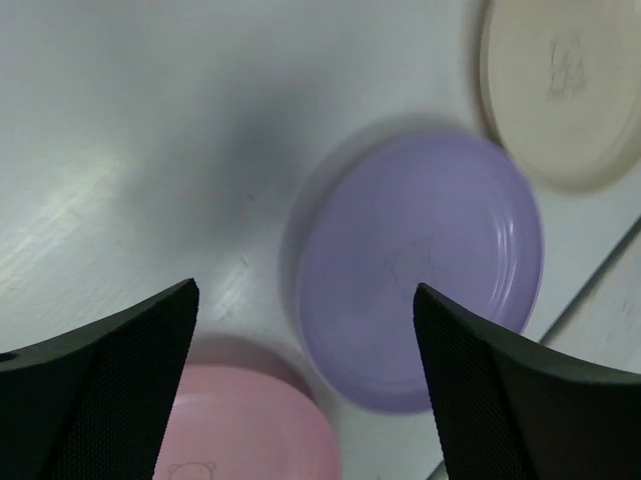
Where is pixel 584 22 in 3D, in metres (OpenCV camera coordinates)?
(0.201, -0.167, 0.294)

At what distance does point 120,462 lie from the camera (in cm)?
9.4

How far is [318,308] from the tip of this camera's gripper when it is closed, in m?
0.12

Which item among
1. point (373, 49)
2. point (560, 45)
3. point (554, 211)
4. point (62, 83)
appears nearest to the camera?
point (62, 83)

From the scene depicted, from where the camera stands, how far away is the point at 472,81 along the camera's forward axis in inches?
10.68

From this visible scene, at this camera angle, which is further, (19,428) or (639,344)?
(639,344)

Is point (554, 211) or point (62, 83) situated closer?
point (62, 83)

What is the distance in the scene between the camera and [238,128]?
8.81 inches

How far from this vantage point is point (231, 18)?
8.32 inches

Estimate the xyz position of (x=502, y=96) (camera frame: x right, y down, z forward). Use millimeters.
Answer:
(133, -106, 283)

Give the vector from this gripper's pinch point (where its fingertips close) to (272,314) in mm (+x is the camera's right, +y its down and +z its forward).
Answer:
(-24, 29, 105)

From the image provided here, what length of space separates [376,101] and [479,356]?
19.9cm

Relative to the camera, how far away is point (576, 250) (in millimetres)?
344

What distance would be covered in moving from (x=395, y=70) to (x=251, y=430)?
0.25 metres

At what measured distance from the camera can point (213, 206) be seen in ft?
0.75

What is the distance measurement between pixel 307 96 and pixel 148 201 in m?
0.11

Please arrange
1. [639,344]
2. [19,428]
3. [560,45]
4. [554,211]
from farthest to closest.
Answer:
1. [639,344]
2. [554,211]
3. [560,45]
4. [19,428]

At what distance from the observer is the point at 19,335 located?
20.6 centimetres

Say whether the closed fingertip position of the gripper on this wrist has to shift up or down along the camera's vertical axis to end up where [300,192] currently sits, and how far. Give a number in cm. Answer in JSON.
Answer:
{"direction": "up", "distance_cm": 4.9}

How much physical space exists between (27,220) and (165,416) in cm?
14.3

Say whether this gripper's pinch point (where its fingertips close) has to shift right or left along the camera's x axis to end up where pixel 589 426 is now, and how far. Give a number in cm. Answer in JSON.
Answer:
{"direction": "right", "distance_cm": 4.2}

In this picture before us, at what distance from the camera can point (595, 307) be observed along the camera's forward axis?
0.36m

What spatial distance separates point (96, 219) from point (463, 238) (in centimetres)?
24.4

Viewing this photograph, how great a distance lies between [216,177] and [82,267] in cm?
8.7

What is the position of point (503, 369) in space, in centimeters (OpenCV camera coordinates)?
(3.6, 2.5, 7.6)

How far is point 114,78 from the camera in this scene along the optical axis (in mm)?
198

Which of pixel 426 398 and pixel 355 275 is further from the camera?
pixel 426 398
